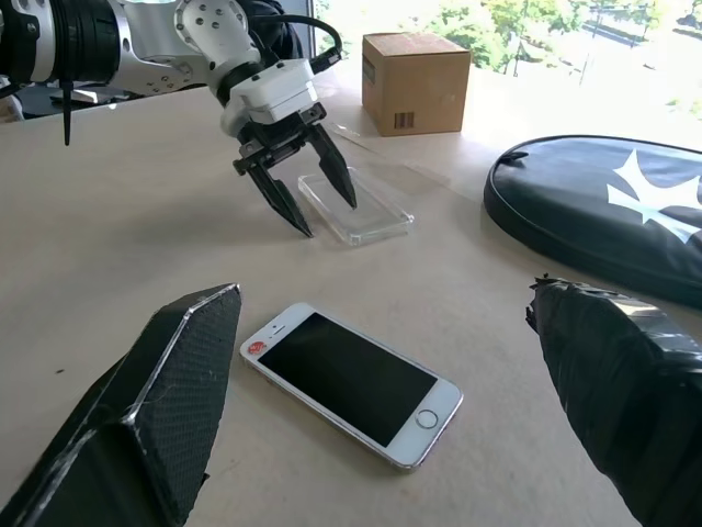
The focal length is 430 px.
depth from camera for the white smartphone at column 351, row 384 Roughly 22.9 centimetres
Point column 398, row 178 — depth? Roughly 42.5 centimetres
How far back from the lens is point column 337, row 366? Roughly 24.0 centimetres
